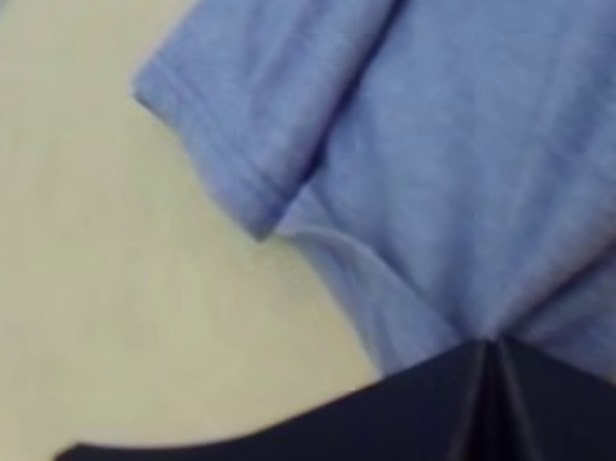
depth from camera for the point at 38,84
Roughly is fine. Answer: Estimated at 0.41 m.
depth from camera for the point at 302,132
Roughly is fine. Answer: Estimated at 0.25 m.
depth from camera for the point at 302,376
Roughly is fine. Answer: Estimated at 0.26 m.
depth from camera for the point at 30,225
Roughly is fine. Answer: Estimated at 0.38 m.
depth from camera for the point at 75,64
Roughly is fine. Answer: Estimated at 0.39 m.
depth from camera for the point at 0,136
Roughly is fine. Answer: Estimated at 0.43 m.
